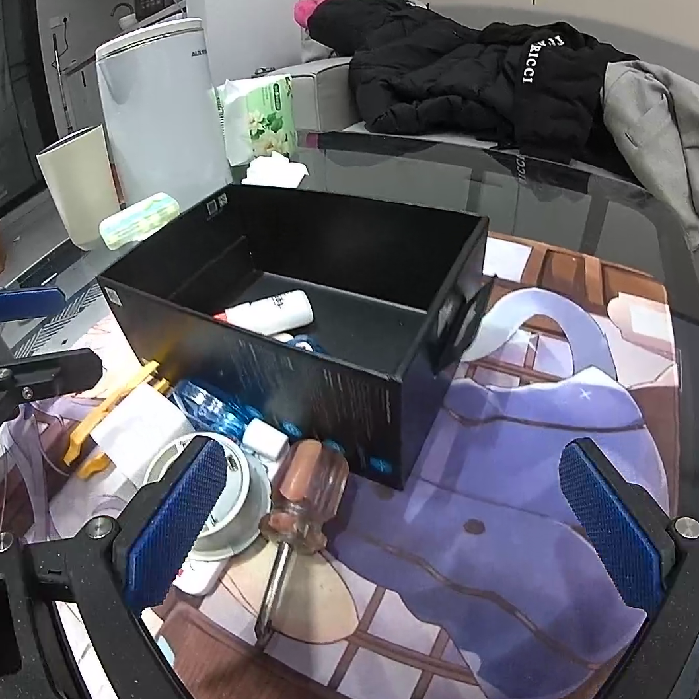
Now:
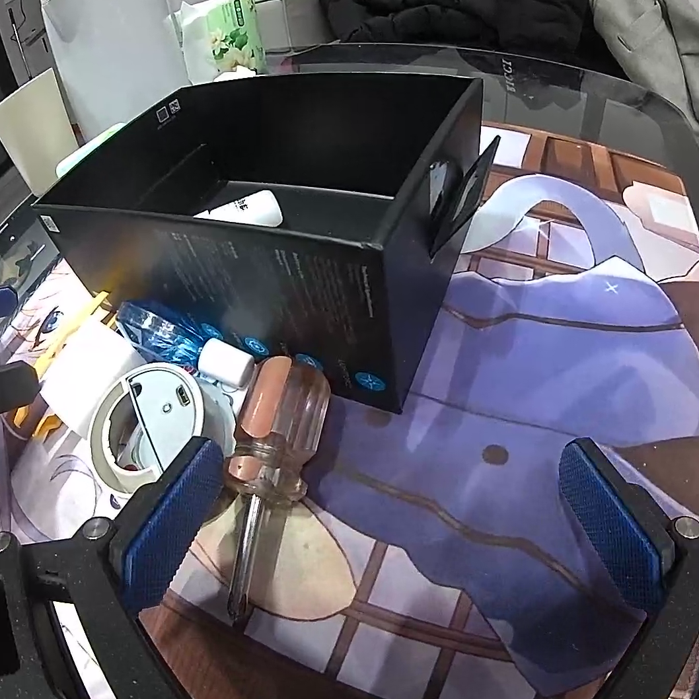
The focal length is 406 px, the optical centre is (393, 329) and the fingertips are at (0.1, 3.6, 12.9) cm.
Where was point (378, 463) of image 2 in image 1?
[382, 527]
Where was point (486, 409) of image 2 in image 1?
[470, 492]
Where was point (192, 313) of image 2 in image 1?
[238, 395]
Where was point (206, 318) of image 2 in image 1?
[250, 401]
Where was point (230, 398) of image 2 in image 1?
[265, 467]
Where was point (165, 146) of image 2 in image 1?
[212, 235]
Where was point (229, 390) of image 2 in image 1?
[265, 461]
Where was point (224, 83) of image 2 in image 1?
[268, 188]
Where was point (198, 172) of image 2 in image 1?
[237, 260]
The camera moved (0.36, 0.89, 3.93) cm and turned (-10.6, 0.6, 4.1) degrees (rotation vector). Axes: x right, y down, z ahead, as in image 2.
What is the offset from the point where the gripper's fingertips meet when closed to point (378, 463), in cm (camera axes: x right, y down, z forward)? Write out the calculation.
In image 1: (382, 527)
Lens distortion: too large to triangulate
Estimated depth ≈ 12.7 cm
Right of the camera ≈ -0.5 cm
Down from the camera ≈ 4.4 cm
Offset = (right, down, depth) - fingertips = (-0.5, 4.4, 12.7) - (0.1, 3.6, 12.9) = (-0.6, 0.8, -0.2) cm
Is that point where the fingertips would close? yes
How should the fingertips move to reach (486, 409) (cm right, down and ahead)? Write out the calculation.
In image 1: (470, 492)
Lens distortion: too large to triangulate
Estimated depth ≈ 13.6 cm
Right of the camera = (x - centre x) × depth / focal length = (486 - 393) × 13.6 / 406 = 3.1 cm
Down from the camera = (y - centre y) × depth / focal length = (409 - 329) × 13.6 / 406 = 2.7 cm
Offset = (right, down, depth) - fingertips = (3.1, 2.7, 13.6) - (0.1, 3.6, 12.9) = (3.0, -0.9, 0.7) cm
Is that point where the fingertips would close? maybe
